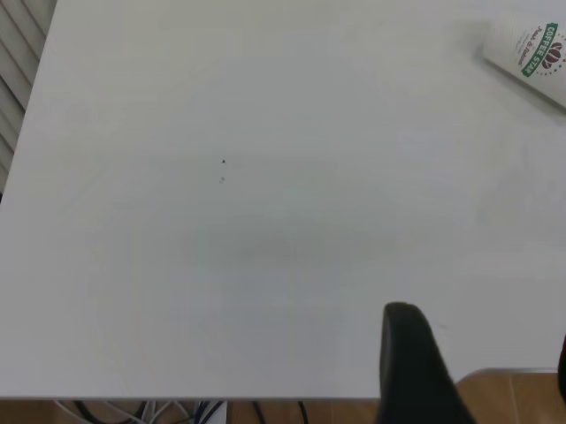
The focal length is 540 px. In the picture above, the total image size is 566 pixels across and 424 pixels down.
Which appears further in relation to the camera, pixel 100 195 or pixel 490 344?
pixel 100 195

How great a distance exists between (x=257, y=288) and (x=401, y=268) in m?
0.134

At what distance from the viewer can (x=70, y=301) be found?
1.628 ft

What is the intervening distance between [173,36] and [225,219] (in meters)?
0.250

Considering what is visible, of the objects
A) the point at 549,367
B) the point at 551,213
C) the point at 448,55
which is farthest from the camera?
the point at 448,55

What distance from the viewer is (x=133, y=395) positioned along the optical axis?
460 mm

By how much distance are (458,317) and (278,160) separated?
233mm

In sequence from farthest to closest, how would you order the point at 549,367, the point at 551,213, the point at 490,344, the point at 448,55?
the point at 448,55
the point at 551,213
the point at 490,344
the point at 549,367

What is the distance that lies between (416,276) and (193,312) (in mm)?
207

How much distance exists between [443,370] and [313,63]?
1.844 feet

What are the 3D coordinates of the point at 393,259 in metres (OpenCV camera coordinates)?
(0.098, 0.038, 0.510)

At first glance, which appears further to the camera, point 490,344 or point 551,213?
point 551,213

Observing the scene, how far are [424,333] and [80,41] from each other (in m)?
0.636

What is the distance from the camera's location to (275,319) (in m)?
0.486

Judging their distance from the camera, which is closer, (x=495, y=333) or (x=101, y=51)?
(x=495, y=333)

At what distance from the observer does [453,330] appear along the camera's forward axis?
0.479 meters

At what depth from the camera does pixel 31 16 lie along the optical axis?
737 mm

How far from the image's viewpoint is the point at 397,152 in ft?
1.847

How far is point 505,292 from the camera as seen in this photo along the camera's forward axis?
0.493 metres

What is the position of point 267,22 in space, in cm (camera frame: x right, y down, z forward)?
(-2.6, -23.3, 64.7)

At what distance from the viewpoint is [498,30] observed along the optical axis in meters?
0.581

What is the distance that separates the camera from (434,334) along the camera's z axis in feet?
1.563

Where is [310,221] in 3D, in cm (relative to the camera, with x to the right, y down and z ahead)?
(2.1, 0.3, 52.9)
